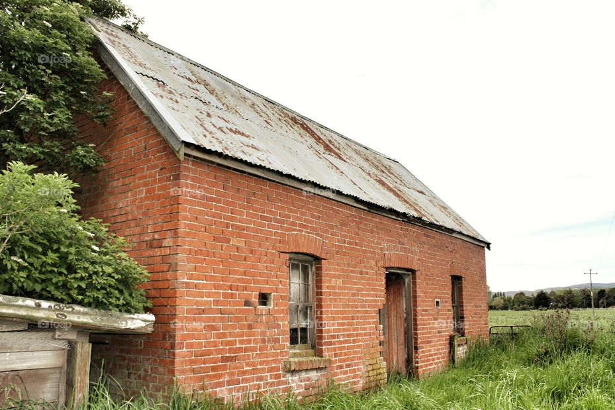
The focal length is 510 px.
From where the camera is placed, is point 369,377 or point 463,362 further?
point 463,362

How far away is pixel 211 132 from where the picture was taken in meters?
6.69

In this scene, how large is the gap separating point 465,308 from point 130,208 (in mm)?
9455

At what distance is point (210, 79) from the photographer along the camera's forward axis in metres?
9.74

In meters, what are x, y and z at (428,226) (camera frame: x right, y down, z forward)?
(2.66, 0.47, 11.30)

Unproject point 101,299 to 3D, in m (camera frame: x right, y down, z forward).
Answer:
(-1.94, 0.89, 4.84)

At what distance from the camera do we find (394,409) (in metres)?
6.40

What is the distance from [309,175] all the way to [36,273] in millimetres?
4147

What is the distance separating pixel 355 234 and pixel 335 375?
231 centimetres

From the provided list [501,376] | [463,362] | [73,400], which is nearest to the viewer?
[73,400]

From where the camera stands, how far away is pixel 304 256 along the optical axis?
7.69m

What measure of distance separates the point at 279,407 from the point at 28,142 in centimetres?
458

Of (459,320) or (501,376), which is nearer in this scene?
(501,376)

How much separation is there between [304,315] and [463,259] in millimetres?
6895

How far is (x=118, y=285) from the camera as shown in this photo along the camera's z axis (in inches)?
202

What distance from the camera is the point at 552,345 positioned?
34.6ft

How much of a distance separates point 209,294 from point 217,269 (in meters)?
0.31

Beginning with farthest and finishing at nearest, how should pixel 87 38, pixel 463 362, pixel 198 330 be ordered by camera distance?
1. pixel 463 362
2. pixel 87 38
3. pixel 198 330

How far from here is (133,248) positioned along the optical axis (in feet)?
20.6

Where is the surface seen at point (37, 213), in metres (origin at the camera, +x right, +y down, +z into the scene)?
(-2.34, 0.07, 4.45)

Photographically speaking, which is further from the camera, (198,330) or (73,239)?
(198,330)

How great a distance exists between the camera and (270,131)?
29.7 ft

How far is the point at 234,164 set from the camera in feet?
21.0
